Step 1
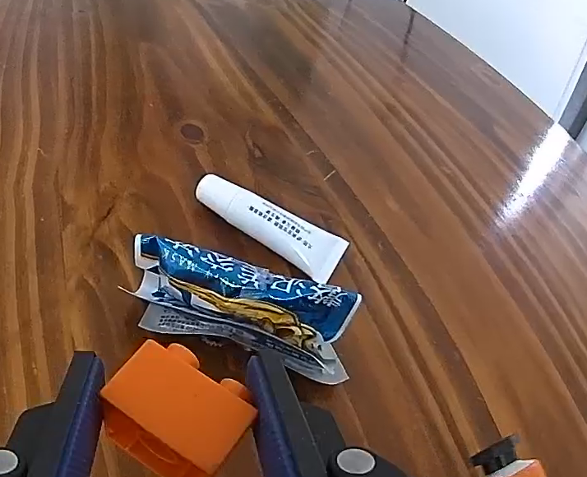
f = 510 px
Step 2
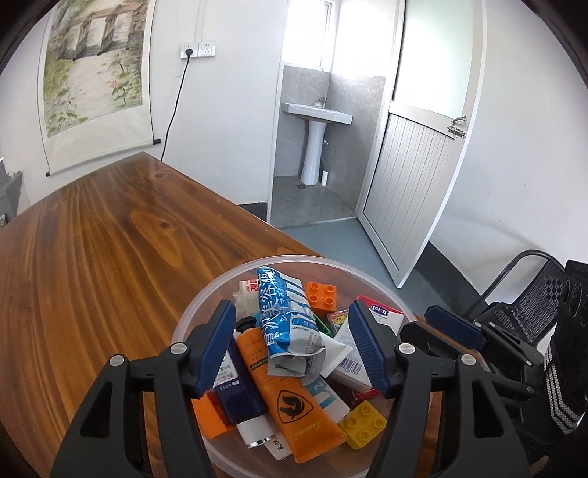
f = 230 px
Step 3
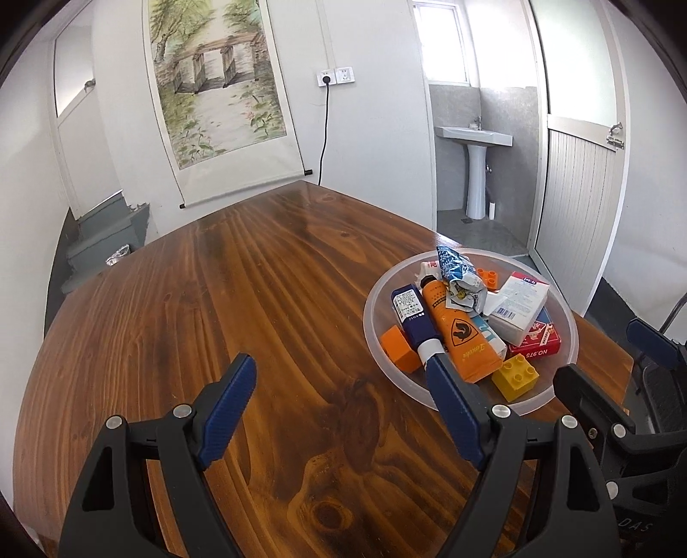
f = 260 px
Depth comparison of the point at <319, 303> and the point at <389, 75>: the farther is the point at <389, 75>.
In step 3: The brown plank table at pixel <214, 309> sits 354 millimetres from the camera.
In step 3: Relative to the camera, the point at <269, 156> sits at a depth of 1177 millimetres.
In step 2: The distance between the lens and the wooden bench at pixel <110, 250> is 257 millimetres.
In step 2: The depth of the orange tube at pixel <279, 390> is 123 millimetres.
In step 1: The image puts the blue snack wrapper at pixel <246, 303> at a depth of 177 millimetres.
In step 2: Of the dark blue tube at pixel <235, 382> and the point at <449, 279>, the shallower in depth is the dark blue tube at pixel <235, 382>.
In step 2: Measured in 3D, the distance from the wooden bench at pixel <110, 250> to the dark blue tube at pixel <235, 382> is 278 millimetres.
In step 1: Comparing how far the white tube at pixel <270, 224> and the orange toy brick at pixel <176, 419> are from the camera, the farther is the white tube.
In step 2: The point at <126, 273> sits 234 millimetres from the camera.
